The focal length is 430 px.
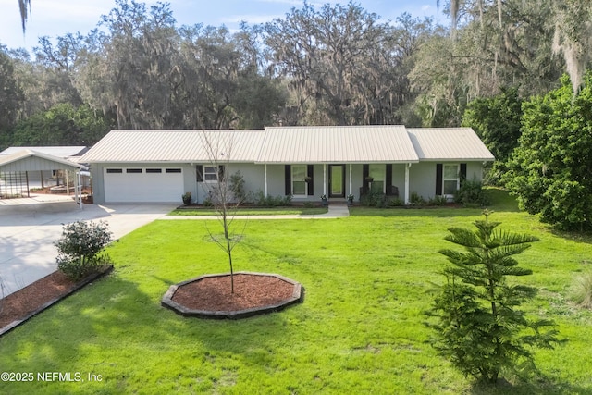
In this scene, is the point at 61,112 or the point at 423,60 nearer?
the point at 423,60

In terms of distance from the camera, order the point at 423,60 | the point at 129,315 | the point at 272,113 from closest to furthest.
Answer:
the point at 129,315
the point at 423,60
the point at 272,113

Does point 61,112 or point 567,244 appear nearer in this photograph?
point 567,244

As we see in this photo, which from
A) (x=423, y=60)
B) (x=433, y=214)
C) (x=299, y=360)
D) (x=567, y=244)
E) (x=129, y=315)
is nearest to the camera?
(x=299, y=360)

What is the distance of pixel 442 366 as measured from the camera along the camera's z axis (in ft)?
16.4

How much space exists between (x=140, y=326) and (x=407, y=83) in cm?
2860

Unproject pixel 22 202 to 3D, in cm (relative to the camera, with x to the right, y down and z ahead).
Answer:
(-1286, 22, 2020)

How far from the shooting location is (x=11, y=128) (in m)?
37.1

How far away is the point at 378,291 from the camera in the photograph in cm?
743

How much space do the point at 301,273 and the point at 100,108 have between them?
28.3 meters

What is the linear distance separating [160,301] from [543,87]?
62.7 feet

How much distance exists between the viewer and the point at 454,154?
17.3m

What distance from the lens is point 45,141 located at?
3472 centimetres

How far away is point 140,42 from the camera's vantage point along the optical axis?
30.1 m

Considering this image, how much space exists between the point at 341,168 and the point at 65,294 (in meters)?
12.8

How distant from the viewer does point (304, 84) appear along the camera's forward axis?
31.0 meters

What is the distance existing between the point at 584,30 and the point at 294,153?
10.4 metres

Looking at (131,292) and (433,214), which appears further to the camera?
(433,214)

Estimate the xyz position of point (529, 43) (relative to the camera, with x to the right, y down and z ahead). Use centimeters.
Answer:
(1025, -674, 1886)

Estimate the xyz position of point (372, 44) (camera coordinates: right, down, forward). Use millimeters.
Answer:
(5502, -11003, 30969)

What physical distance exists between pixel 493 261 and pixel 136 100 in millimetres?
30281

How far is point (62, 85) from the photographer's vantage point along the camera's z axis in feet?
147

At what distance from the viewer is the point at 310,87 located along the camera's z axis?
3102 centimetres
